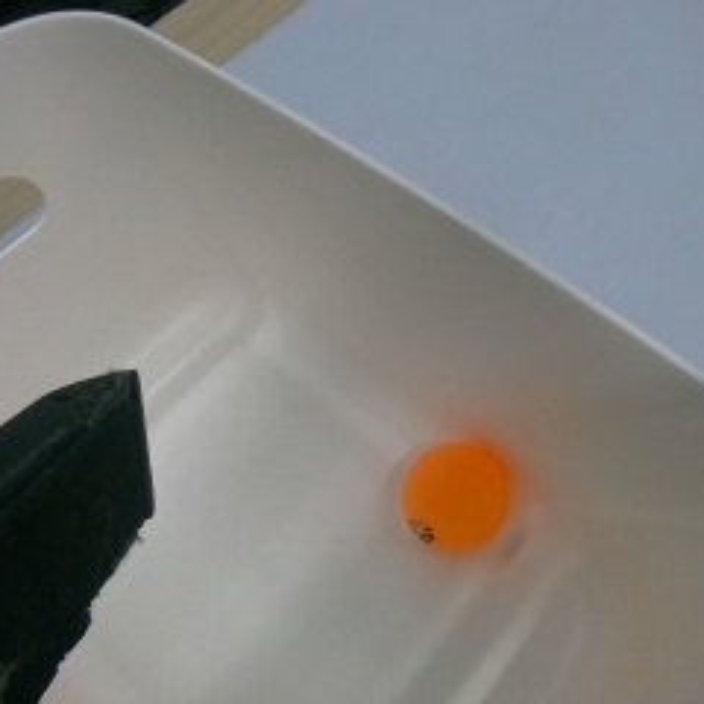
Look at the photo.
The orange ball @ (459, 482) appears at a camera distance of 25.0 cm.
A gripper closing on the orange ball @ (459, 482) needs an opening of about 4.4 cm.
